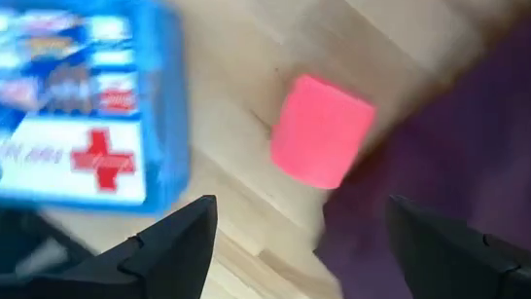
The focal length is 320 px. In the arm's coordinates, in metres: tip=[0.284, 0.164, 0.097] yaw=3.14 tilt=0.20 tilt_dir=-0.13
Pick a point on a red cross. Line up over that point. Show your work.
Red cross: pixel (110, 164)
Spot straight below the gripper: (328, 136)
Offset right in the image ≈ -0.126 m
Offset up in the image ≈ -0.010 m
Image right, in the arm's axes = (cos(yaw), sin(yaw)) = (cos(3.14), sin(3.14)) = (-1.000, 0.002)
Image up, in the arm's axes = (-sin(yaw), cos(yaw)) = (-0.002, -1.000)
Move = offset right × image right + offset up × image up = -0.126 × (-1.000, 0.002) + (-0.010) × (-0.002, -1.000) = (0.126, 0.010) m
Goal = tip + move = (0.284, 0.164) + (0.126, 0.010) = (0.410, 0.174) m
Distance to move = √(0.126² + 0.010²) = 0.126 m
Lined up before moving (within 0.02 m)? 0.126 ≥ 0.02, so no
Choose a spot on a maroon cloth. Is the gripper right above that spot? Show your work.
Maroon cloth: pixel (465, 159)
Spot straight below the gripper: (328, 136)
Offset right in the image ≈ 0.075 m
Offset up in the image ≈ -0.002 m
Image right, in the arm's axes = (cos(yaw), sin(yaw)) = (cos(3.14), sin(3.14)) = (-1.000, 0.002)
Image up, in the arm's axes = (-sin(yaw), cos(yaw)) = (-0.002, -1.000)
Move = offset right × image right + offset up × image up = 0.075 × (-1.000, 0.002) + (-0.002) × (-0.002, -1.000) = (-0.075, 0.002) m
Goal = tip + move = (0.284, 0.164) + (-0.075, 0.002) = (0.209, 0.166) m
Distance to move = √((-0.075)² + 0.002²) = 0.075 m
Lined up (within 0.02 m)? 0.075 ≥ 0.02, so no
